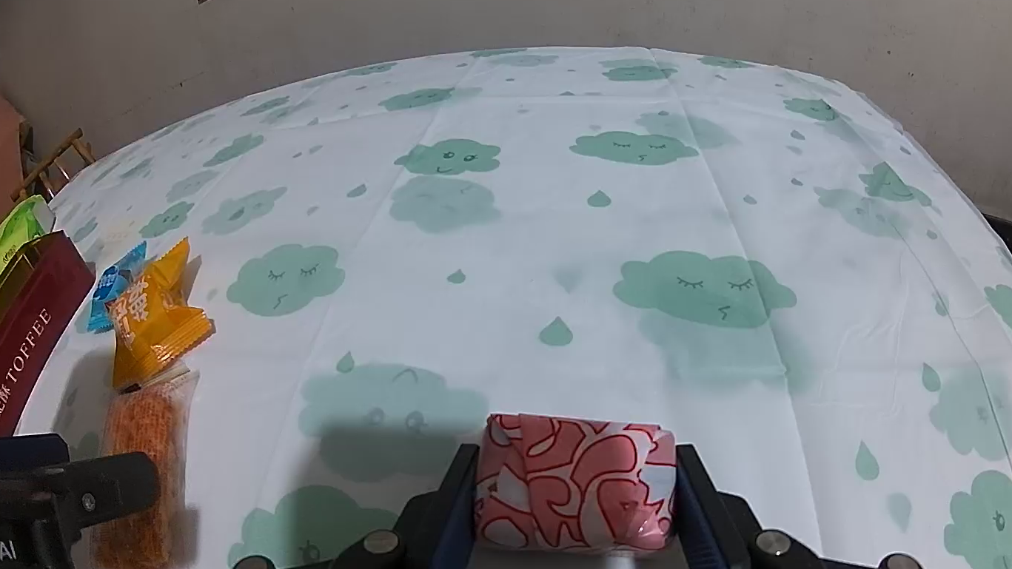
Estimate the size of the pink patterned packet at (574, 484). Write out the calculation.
Actual size ≈ 4.6 cm
Opposite edges: (476, 478), (673, 491)
Apparent size = √((673 − 476)² + (491 − 478)²) = 197 px
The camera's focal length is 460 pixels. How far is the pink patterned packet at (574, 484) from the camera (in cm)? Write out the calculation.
Depth = focal length × actual size ÷ apparent size = 460 × 4.6 ÷ 197 = 10.7 cm
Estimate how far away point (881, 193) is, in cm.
23.1
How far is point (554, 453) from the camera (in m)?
0.104
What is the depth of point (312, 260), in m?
0.189
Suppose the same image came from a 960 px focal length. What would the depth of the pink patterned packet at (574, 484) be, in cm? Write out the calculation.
Depth = focal length × actual size ÷ apparent size = 960 × 4.6 ÷ 197 = 22.4 cm
